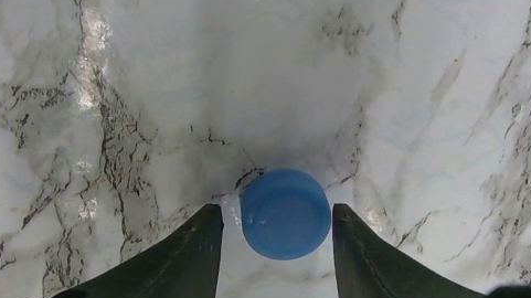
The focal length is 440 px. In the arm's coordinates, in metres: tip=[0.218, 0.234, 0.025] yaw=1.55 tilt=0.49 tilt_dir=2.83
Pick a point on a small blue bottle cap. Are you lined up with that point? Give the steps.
Small blue bottle cap: at (286, 215)
Where the gripper would land: (275, 214)
Error right in the image ≈ 0.004 m
Error up in the image ≈ 0.000 m
Image right, in the arm's axes = (cos(yaw), sin(yaw)) = (cos(1.55), sin(1.55)) = (0.021, 1.000)
Image up, in the arm's axes = (-sin(yaw), cos(yaw)) = (-1.000, 0.021)
Move = error right × image right + error up × image up = 0.004 × (0.021, 1.000) + 0.000 × (-1.000, 0.021) = (0.000, 0.004) m
Goal = tip + move = (0.218, 0.234) + (0.000, 0.004) = (0.218, 0.238) m
Length of the move = √(0.000² + 0.004²) = 0.004 m
Lined up (within 0.02 m)? 0.004 < 0.02, so yes
